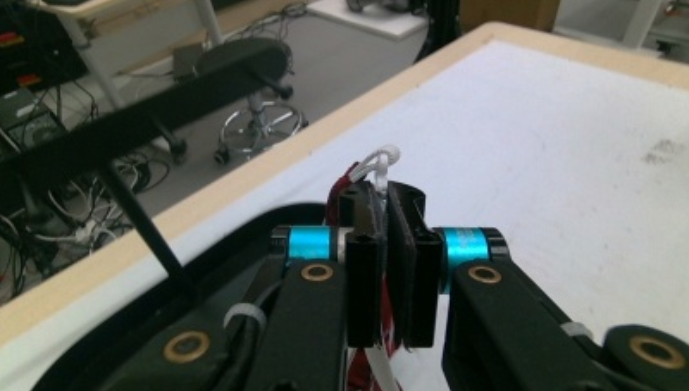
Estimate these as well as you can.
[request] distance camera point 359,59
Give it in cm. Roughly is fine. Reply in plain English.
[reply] Measured from the camera, point 359,59 is 208 cm away.
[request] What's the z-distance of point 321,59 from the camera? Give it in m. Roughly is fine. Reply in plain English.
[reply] The depth of point 321,59 is 2.13 m.
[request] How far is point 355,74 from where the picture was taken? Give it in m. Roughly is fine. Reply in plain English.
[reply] In this image, the depth of point 355,74 is roughly 1.97 m.
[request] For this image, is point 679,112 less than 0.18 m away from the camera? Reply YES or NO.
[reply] NO
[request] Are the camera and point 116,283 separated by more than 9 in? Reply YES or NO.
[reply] YES
